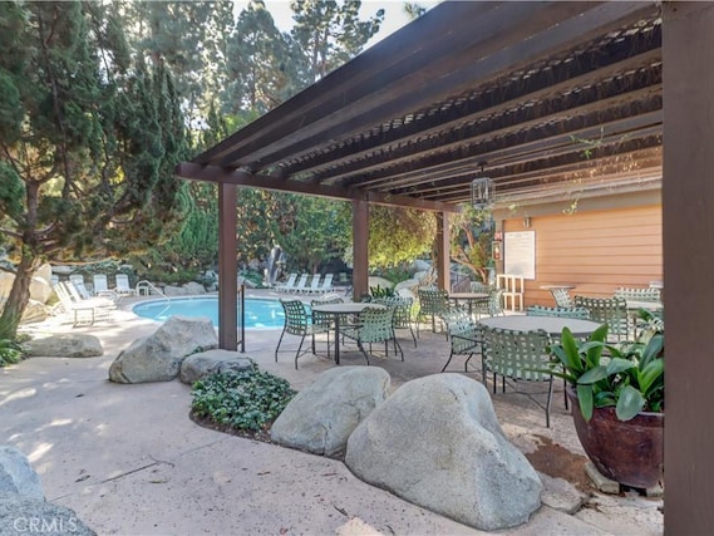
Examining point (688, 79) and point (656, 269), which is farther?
point (656, 269)

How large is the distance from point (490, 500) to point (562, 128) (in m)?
3.62

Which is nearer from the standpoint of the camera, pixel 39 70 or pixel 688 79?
pixel 688 79

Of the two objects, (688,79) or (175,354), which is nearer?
(688,79)

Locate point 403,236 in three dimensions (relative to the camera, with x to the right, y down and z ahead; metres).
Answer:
(1.02, -0.69, 8.42)

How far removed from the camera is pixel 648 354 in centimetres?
208

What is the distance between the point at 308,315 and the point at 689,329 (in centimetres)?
411

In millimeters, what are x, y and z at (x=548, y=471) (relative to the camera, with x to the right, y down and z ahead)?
(1178, 1249, 2362)

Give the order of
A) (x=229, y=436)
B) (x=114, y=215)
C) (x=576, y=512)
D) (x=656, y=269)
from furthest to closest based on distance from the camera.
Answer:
(x=656, y=269)
(x=114, y=215)
(x=229, y=436)
(x=576, y=512)

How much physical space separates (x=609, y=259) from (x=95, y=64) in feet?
32.3

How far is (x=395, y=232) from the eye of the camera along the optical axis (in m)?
8.41

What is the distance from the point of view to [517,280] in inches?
387

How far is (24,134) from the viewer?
202 inches

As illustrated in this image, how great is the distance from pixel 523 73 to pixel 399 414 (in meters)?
2.70

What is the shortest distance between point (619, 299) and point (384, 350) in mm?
3130

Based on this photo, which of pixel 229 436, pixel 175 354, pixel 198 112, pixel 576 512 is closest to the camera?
pixel 576 512

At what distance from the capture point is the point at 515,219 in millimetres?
9731

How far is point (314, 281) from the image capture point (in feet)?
52.2

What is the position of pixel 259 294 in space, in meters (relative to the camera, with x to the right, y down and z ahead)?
(-3.91, 1.05, 15.22)

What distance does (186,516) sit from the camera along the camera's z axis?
195cm

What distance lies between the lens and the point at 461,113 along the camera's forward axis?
3532 millimetres

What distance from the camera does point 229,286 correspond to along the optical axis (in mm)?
5414

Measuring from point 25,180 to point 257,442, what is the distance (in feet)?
18.1
